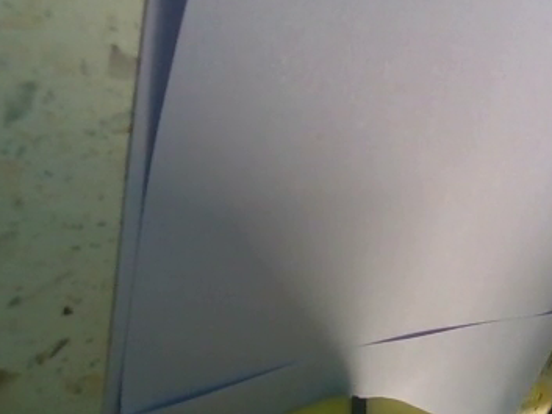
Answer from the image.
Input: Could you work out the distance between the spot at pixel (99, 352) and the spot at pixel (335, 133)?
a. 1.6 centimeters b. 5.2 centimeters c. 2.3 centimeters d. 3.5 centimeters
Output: d. 3.5 centimeters
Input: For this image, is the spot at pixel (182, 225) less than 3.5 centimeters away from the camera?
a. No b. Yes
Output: a. No
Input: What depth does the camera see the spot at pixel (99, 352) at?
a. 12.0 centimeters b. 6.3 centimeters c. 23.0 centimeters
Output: b. 6.3 centimeters
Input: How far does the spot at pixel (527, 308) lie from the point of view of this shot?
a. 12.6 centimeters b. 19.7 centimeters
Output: a. 12.6 centimeters
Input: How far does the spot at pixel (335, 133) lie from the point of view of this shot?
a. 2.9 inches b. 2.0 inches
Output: a. 2.9 inches
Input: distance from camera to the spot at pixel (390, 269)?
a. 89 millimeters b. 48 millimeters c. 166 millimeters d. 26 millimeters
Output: a. 89 millimeters
